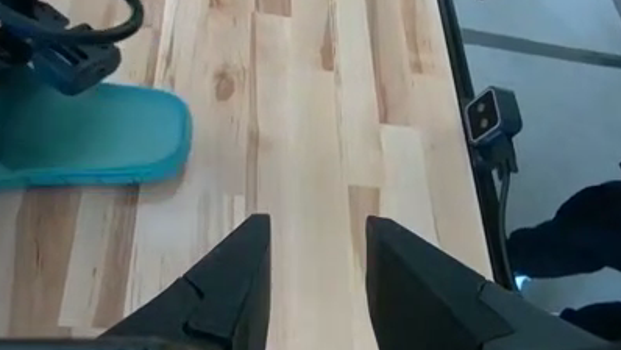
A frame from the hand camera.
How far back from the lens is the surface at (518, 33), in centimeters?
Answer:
184.8 cm.
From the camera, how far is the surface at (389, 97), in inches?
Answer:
Somewhere near 21.0 in.
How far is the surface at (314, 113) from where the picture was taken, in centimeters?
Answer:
The depth is 49.9 cm.
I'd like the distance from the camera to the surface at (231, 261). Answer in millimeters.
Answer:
About 80 mm.
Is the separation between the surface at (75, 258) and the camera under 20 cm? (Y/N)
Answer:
N
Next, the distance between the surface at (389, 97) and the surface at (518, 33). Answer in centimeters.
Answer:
Approximately 153.7 cm.
